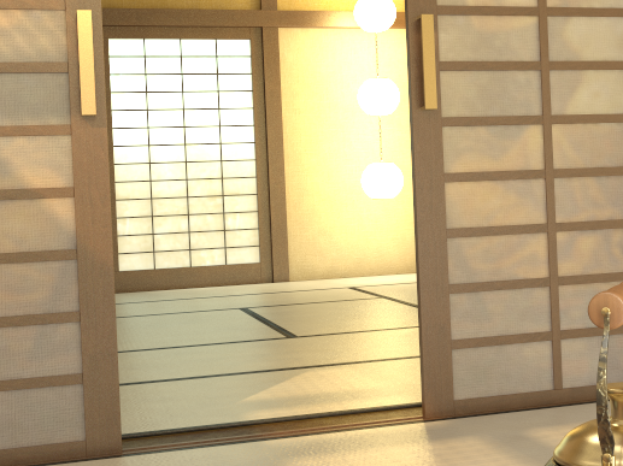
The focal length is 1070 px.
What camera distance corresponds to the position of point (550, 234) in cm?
350

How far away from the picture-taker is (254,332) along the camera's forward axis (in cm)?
588

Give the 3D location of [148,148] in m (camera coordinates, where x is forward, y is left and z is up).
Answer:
(9.18, 1.36, 0.71)

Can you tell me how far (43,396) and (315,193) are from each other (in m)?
6.42

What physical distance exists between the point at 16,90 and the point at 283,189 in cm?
627

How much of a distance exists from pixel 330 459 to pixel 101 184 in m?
1.03

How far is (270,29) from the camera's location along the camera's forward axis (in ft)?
30.6

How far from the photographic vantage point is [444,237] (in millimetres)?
3414

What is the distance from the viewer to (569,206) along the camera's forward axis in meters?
3.52

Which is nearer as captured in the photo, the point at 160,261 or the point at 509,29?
the point at 509,29

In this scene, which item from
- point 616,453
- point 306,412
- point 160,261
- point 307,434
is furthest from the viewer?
point 160,261

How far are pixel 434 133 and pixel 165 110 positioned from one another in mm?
6068

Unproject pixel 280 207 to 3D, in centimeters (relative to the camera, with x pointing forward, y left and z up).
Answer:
(938, 27, 22)

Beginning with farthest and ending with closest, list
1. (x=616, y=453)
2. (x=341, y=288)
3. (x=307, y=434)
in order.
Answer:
(x=341, y=288) → (x=307, y=434) → (x=616, y=453)

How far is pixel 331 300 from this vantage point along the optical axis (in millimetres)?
7472

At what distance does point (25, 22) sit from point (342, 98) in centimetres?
651

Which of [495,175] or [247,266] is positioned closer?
[495,175]

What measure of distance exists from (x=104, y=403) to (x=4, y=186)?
689mm

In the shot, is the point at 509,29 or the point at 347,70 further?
the point at 347,70

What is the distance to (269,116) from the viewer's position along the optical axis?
9.34 meters

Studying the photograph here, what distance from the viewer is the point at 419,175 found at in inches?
134

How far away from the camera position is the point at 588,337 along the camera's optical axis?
11.6 feet

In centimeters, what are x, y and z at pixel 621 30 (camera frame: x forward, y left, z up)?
(355, -105, 69)
